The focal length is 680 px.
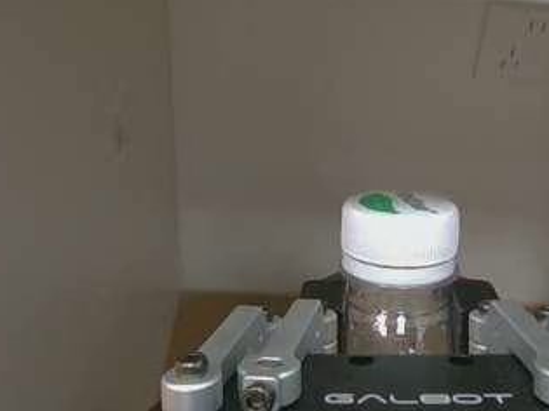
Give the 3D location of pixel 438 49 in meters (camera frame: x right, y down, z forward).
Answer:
(0.159, -0.151, 0.642)

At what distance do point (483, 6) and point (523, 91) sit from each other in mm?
103

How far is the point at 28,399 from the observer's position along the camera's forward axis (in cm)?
37.1

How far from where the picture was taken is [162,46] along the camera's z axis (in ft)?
2.079

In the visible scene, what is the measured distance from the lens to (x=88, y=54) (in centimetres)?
41.9

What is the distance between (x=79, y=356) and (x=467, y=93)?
0.434 metres

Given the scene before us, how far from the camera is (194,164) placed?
75.2cm

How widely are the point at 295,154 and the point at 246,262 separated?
16.6 cm

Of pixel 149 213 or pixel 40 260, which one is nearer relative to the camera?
pixel 40 260

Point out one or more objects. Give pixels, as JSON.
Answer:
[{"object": "bottle", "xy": [399, 270]}]

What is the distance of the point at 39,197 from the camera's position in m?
0.363

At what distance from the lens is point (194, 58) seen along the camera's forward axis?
2.212 ft

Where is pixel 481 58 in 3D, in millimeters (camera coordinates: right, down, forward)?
(203, -144, 644)

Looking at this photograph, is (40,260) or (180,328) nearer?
(40,260)

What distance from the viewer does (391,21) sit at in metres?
0.630

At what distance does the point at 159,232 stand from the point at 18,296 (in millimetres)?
341

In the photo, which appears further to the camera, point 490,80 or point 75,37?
point 490,80

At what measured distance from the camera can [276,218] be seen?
0.789 metres
